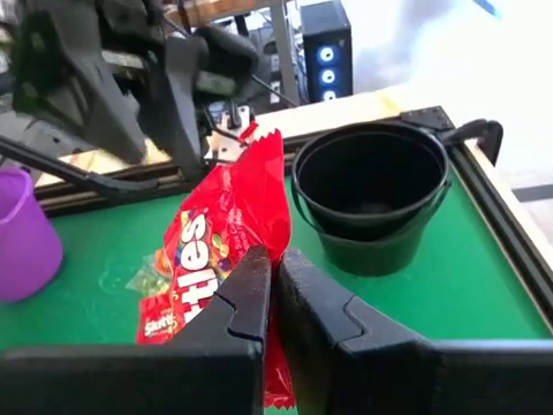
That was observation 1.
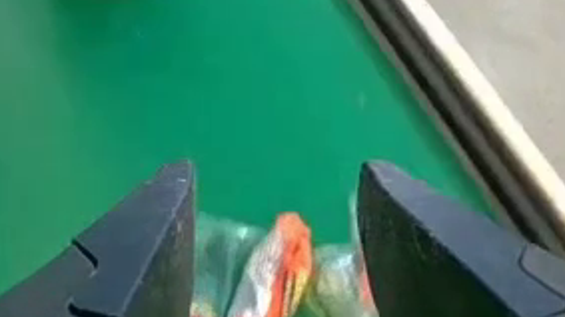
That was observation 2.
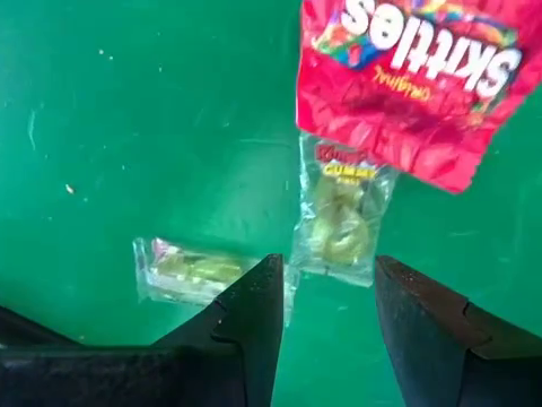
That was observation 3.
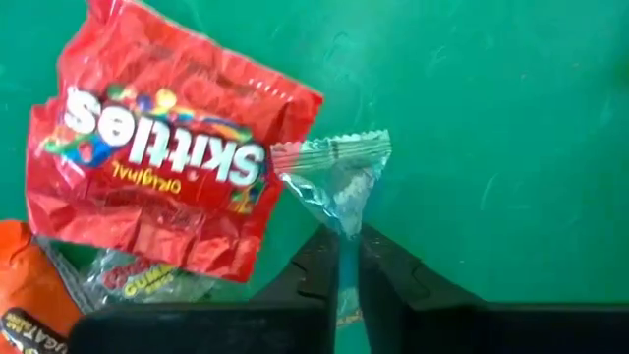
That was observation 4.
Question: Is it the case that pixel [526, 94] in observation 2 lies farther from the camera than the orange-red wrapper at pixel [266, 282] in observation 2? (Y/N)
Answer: Y

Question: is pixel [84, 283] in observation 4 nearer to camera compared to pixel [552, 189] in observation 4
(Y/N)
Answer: Y

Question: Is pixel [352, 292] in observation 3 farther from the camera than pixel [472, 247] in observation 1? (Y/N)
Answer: N

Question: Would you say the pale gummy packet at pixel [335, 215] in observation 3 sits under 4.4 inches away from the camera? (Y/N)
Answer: N

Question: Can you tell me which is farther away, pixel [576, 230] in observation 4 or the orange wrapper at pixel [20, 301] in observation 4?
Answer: pixel [576, 230] in observation 4

